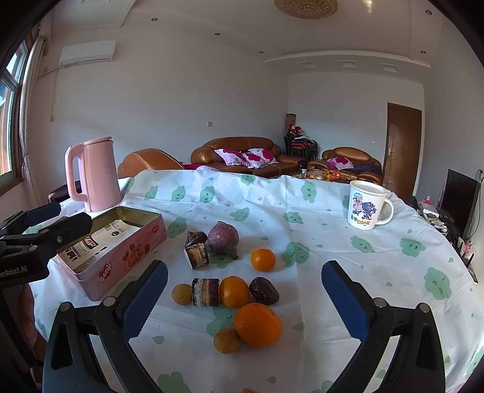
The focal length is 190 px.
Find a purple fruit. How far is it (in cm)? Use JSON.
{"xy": [222, 240], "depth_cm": 27.4}
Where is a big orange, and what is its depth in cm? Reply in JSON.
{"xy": [257, 325], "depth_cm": 14.2}
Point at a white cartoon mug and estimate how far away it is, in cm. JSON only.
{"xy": [367, 197], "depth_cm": 34.0}
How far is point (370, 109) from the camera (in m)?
3.033
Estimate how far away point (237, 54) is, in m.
2.770
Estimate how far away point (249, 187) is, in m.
0.513
